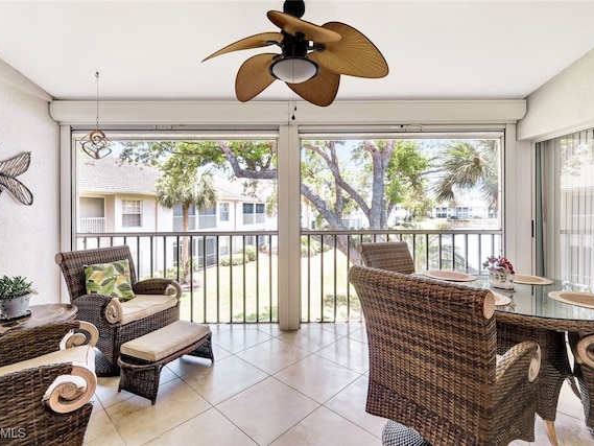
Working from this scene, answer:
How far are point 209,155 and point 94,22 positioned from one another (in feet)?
4.61

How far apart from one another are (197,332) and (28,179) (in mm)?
2111

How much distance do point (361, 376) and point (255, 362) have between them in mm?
838

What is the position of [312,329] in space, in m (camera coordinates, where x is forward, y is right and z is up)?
(2.81, 0.16, -1.12)

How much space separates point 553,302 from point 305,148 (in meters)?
2.38

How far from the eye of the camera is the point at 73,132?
274cm

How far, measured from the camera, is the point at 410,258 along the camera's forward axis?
7.76 feet

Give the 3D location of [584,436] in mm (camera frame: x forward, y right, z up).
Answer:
(1501, 1554, -1156)

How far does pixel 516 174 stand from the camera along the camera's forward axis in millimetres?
2859

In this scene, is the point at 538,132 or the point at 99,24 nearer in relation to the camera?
the point at 99,24

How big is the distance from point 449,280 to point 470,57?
5.66 feet

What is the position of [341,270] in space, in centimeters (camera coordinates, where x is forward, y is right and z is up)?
(325, 54, -57)

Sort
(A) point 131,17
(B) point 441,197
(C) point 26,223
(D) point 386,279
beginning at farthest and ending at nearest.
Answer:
(B) point 441,197 > (C) point 26,223 > (A) point 131,17 > (D) point 386,279

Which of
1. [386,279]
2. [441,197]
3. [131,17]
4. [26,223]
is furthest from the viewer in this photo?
[441,197]

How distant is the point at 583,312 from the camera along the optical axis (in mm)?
1307

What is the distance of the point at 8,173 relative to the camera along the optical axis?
2142 mm

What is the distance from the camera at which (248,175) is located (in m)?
3.00

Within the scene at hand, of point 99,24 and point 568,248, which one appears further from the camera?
point 568,248

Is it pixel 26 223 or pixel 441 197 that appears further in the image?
pixel 441 197

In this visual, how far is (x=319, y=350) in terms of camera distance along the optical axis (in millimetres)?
2374

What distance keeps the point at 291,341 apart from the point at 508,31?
2929mm

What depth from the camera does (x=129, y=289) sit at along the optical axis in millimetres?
2309

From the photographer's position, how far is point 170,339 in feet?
6.09
